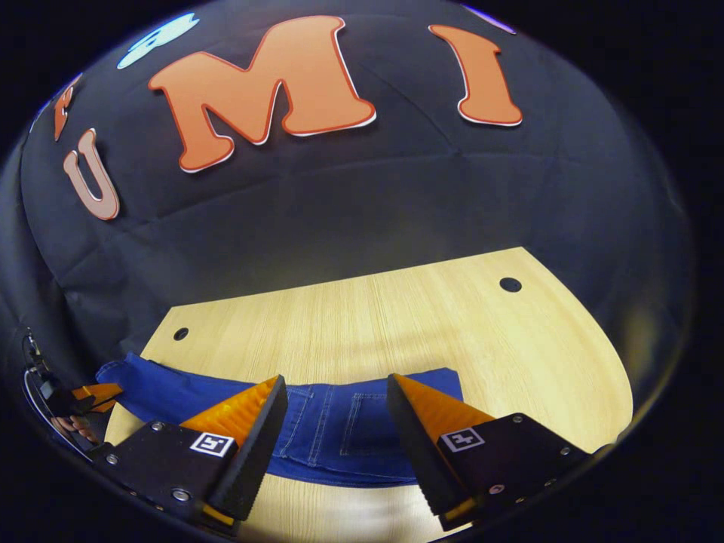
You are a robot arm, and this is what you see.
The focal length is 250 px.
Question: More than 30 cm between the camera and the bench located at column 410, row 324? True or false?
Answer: true

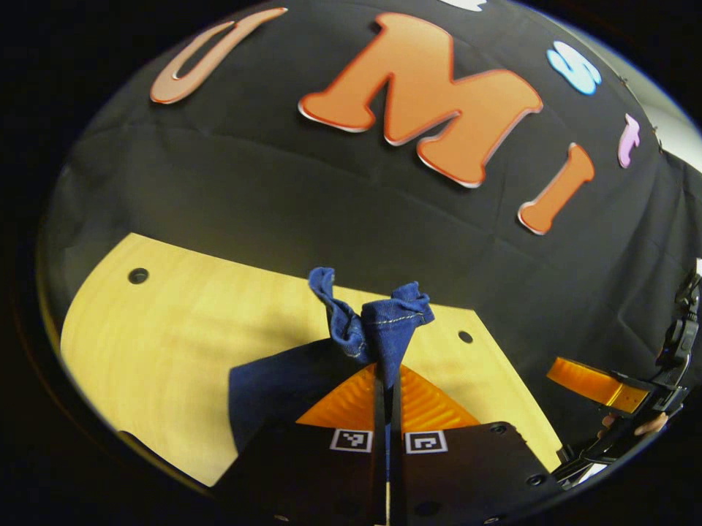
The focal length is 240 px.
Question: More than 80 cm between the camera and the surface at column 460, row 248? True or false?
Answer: false

